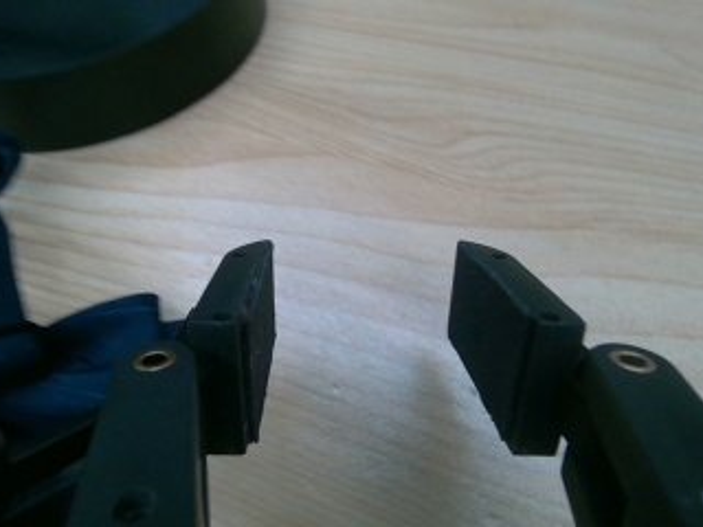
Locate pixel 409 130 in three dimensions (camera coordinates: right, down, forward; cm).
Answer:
(2.0, -4.5, 16.4)

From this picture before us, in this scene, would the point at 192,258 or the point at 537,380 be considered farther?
the point at 192,258

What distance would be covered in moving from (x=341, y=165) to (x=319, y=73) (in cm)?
4.7

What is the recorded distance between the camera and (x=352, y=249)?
0.455 feet

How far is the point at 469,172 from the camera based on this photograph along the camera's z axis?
0.155 m

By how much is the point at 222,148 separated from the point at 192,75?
2.8 centimetres

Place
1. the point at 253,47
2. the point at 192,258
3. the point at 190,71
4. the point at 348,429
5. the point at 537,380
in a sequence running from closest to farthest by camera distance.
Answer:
the point at 537,380, the point at 348,429, the point at 192,258, the point at 190,71, the point at 253,47

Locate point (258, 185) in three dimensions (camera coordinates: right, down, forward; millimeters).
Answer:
(-30, -25, 150)

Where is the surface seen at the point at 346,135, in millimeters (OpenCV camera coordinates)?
(-2, -44, 162)

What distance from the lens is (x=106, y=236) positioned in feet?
0.458

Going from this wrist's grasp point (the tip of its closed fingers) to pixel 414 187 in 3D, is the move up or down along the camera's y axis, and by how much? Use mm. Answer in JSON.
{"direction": "up", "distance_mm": 30}

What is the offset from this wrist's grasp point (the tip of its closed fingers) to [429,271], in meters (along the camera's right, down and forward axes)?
(0.019, -0.004, 0.023)

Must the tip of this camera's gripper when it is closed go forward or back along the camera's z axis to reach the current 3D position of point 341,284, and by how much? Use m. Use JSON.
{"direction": "forward", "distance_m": 0.020}

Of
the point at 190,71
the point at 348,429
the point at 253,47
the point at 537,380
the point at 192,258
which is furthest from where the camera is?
the point at 253,47

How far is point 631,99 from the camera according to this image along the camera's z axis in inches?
6.85

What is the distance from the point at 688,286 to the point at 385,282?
0.083 meters

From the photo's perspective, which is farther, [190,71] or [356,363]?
[190,71]

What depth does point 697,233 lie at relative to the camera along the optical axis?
5.71 inches

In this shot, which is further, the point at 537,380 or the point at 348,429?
the point at 348,429

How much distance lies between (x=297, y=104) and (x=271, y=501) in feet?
0.420

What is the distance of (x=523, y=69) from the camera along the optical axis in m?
0.181

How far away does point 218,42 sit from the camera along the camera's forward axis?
6.36 inches

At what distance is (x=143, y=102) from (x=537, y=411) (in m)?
0.146

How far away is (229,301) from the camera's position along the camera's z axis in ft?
0.243

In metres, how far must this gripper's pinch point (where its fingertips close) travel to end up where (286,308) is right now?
0.026

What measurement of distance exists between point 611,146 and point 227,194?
12.7 centimetres

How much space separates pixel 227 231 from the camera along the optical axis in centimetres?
14.1
